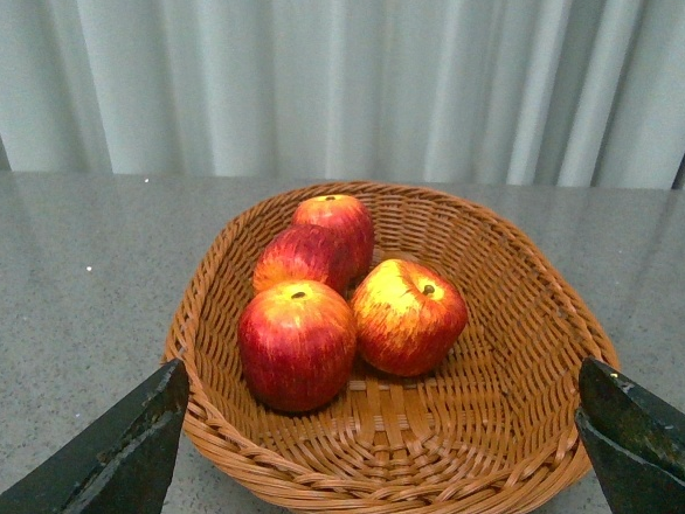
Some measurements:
[INFO] lens-to-surface at (285, 354) distance: 9.2 inches
[INFO] camera range to the surface at (498, 234): 14.4 inches
[INFO] the surface at (311, 4) depth estimate: 22.7 inches
[INFO] the surface at (205, 58) depth: 23.4 inches
[INFO] the surface at (337, 339) observed depth: 9.6 inches
[INFO] lens-to-surface at (104, 285) distance: 15.7 inches
[INFO] lens-to-surface at (251, 28) distance: 23.2 inches
